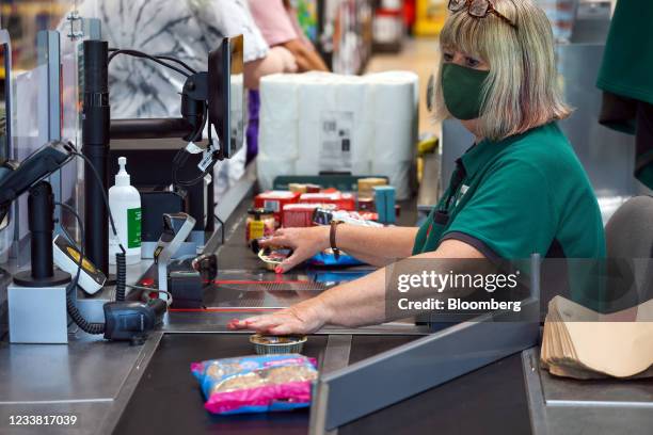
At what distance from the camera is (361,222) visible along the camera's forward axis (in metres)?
3.29

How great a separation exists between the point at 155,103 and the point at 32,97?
1.57 m

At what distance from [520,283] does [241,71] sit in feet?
3.32

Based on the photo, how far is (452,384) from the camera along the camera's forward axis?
6.85ft

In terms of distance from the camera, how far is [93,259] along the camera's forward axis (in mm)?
2639

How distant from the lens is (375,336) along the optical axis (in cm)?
242

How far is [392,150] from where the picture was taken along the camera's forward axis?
4328 millimetres

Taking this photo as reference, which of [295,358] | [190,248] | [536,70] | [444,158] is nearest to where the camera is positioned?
[295,358]

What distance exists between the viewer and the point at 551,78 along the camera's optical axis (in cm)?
252

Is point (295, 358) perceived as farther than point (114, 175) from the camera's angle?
No

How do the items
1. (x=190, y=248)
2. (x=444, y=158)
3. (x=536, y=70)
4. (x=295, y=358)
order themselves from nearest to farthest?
(x=295, y=358) → (x=536, y=70) → (x=190, y=248) → (x=444, y=158)

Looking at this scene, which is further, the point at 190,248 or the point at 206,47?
the point at 206,47

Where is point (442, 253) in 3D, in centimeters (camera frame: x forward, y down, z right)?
(239, 8, 25)

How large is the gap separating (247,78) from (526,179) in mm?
2550

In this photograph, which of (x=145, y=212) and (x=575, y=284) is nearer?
(x=575, y=284)

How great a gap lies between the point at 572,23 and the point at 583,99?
63 centimetres

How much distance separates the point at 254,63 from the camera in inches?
185

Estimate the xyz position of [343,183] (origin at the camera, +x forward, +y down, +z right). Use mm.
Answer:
(4242, -130, 64)

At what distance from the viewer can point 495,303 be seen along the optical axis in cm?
228

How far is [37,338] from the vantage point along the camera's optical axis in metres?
2.35

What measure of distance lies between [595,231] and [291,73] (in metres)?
2.86

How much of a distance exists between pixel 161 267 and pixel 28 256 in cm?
40

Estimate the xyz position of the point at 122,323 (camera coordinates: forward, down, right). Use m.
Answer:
(2.36, 0.23, -0.44)
